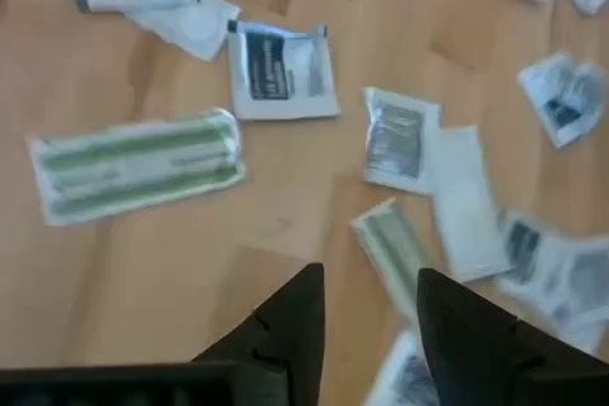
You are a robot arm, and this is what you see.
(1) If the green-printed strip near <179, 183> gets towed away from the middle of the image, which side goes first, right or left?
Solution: left
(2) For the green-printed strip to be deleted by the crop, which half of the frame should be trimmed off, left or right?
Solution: left
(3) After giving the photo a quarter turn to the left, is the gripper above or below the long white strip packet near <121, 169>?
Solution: above
